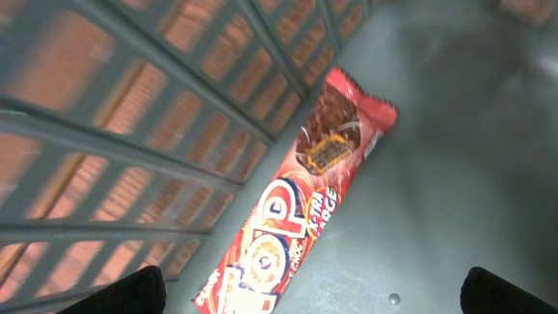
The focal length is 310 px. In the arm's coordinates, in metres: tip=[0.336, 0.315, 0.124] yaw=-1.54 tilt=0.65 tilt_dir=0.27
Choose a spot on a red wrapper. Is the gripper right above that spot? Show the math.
Red wrapper: at (352, 117)
Going straight down, the gripper lands at: (337, 256)
Gap right in the picture ≈ 0.011 m
Gap up in the picture ≈ 0.085 m
Picture right, in the arm's axes = (cos(yaw), sin(yaw)) = (cos(-1.54), sin(-1.54)) = (0.031, -1.000)
Picture up, in the arm's axes = (-sin(yaw), cos(yaw)) = (1.000, 0.031)
Move = gap right · picture right + gap up · picture up = 0.011 · (0.031, -1.000) + 0.085 · (1.000, 0.031) = (0.085, -0.008) m
New position = tip + move = (0.336, 0.315) + (0.085, -0.008) = (0.421, 0.307) m
Length of the move = √(0.085² + (-0.008)²) = 0.085 m
Lined up (within 0.02 m)? 0.085 ≥ 0.02, so no
